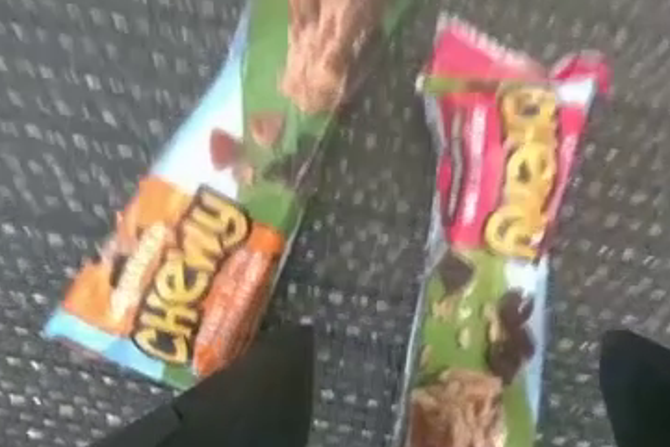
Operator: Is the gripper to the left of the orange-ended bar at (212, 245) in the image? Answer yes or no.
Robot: no
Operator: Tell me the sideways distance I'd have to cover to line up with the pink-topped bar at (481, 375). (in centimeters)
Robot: right 0.3
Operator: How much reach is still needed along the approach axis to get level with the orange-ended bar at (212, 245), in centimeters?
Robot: 0.9
